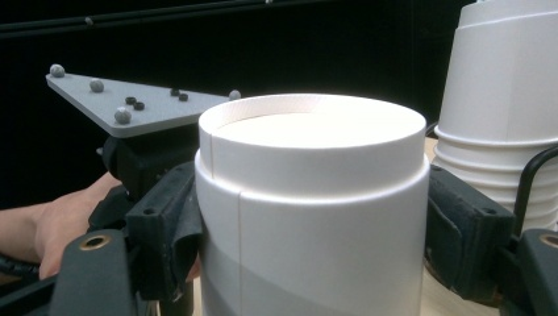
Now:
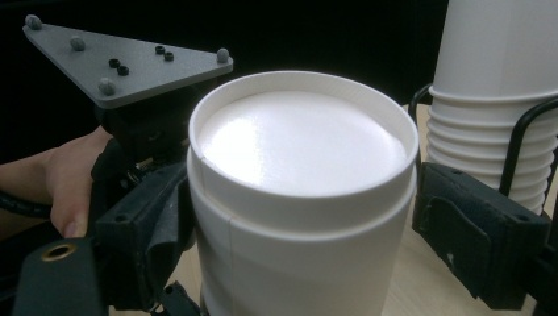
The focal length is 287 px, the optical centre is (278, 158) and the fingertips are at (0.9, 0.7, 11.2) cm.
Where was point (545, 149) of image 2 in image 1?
[554, 193]
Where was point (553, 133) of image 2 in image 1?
out of view
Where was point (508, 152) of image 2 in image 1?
[518, 195]
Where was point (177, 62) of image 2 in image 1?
[190, 102]
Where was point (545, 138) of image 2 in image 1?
[554, 183]
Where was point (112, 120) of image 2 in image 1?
[121, 155]
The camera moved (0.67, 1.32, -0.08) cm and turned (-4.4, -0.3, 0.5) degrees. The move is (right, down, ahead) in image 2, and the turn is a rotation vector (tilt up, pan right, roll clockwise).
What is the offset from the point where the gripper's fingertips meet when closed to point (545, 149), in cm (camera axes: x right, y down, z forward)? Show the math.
Match in image 1: (554, 193)
Lens distortion: small
Corrected for the turn = (554, 193) rotated by (4.4, 0.3, -0.5) degrees = (555, 169)
Disparity in y = 169 - 149 = 20 px
Pixels from centre = 169 - 158 = 11 px
Depth = (focal length * move down - pixels from centre * move ahead) / disparity = (287 * 1.32 - 11 * (-0.08)) / 20 = (378.84 - (-0.88)) / 20 = 379.72 / 20 = 19.0 cm
Right of the camera = (x - centre x) * depth / focal length = (545 - 278) * 19.0 / 287 = 17.7 cm
Down from the camera = (y - centre y) * depth / focal length = (149 - 158) * 19.0 / 287 = -0.6 cm
Offset = (right, down, depth) - fingertips = (17.7, -0.6, 19.0) - (0.9, 0.7, 11.2) = (16.8, -1.3, 7.8) cm
Between the fingers? no
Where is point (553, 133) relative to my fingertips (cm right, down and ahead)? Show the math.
Match in image 1: out of view, so can't triangulate
Depth: about 18.9 cm
Right of the camera = (x - centre x) * depth / focal length = (553 - 278) * 18.9 / 287 = 18.1 cm
Down from the camera = (y - centre y) * depth / focal length = (133 - 158) * 18.9 / 287 = -1.6 cm
Offset = (right, down, depth) - fingertips = (18.1, -1.6, 18.9) - (0.9, 0.7, 11.2) = (17.2, -2.3, 7.7) cm
Between the fingers? no
